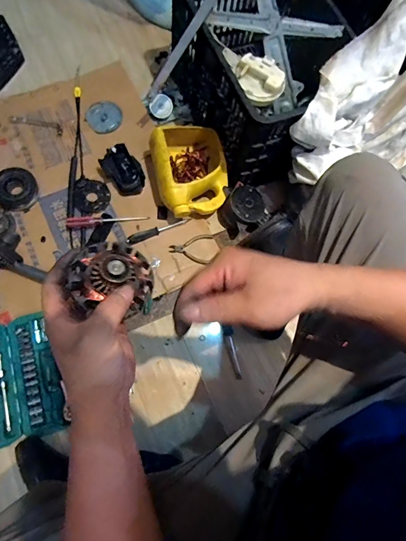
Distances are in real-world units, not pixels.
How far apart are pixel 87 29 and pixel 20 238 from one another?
74.4 centimetres

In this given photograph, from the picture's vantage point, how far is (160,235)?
0.864 m

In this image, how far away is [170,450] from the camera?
724mm

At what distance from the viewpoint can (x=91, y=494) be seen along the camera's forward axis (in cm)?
27.1

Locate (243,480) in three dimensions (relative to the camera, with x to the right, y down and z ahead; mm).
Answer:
(48, 247, 402)

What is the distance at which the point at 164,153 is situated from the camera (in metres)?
0.825

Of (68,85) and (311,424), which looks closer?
(311,424)

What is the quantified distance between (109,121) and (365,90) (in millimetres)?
662

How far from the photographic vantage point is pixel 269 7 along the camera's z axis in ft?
2.439

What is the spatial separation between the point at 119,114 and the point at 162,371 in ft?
2.376

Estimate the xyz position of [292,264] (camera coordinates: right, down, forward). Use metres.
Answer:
(0.076, -0.005, 0.289)

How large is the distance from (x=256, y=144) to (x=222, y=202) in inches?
6.48

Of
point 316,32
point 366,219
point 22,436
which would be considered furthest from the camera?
point 316,32

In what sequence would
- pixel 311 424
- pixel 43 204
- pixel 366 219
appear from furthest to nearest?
pixel 43 204 → pixel 366 219 → pixel 311 424

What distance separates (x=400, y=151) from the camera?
3.360ft

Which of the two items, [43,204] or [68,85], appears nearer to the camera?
[43,204]

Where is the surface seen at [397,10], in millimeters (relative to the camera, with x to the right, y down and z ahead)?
(411, -550, 722)

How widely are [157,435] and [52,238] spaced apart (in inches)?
20.91

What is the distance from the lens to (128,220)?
2.855 ft

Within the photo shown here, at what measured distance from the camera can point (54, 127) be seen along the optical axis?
94.6cm

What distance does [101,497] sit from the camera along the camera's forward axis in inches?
10.64

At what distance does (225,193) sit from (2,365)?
0.652 metres

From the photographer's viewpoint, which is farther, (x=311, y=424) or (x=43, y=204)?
(x=43, y=204)
